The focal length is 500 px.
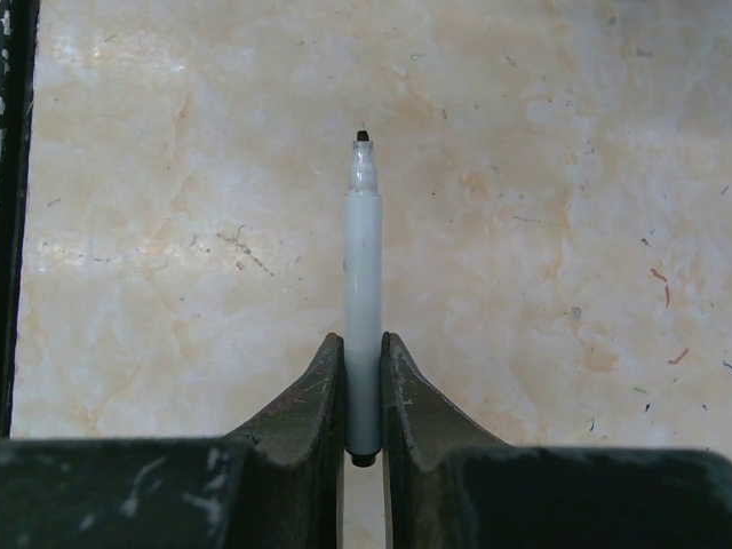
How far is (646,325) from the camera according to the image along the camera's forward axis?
26.0 centimetres

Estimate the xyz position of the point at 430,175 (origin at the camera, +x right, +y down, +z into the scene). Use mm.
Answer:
(33, -50, 250)

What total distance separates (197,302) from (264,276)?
0.107 feet

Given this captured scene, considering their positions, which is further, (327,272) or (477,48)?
(477,48)

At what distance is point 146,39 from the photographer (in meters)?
0.235

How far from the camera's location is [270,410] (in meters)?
0.090

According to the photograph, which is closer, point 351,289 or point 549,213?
point 351,289

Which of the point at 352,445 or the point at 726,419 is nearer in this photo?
the point at 352,445

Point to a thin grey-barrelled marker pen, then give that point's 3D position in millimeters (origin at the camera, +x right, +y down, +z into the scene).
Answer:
(361,275), at (-1, 0, 117)

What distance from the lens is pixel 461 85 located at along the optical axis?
0.256 meters

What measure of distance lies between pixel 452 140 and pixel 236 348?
148 millimetres

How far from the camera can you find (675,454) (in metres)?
0.034

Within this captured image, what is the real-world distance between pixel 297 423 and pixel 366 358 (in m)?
0.040

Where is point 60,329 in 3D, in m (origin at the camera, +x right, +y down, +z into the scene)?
(-0.134, 0.024, 0.219)

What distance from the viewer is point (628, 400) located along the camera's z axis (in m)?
0.255

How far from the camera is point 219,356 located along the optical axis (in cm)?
22.7

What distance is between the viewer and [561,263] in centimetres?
25.6

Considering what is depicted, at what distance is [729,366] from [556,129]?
163 millimetres
